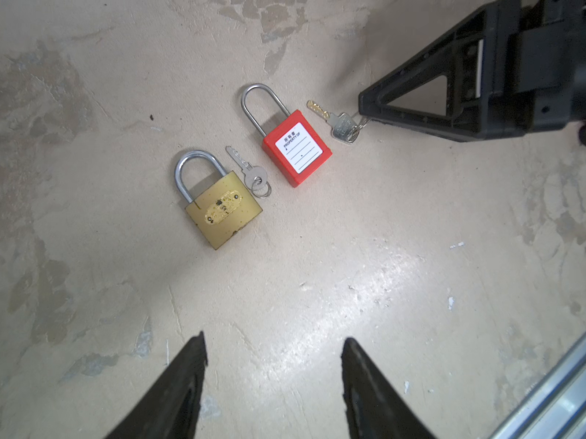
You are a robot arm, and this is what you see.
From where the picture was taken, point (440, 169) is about 0.246m away.
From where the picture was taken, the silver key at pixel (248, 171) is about 0.207m away.
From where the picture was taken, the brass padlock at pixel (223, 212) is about 0.186m away.
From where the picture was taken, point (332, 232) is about 0.221m away.
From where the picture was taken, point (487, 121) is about 0.153m away.
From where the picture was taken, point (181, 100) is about 0.200m away.
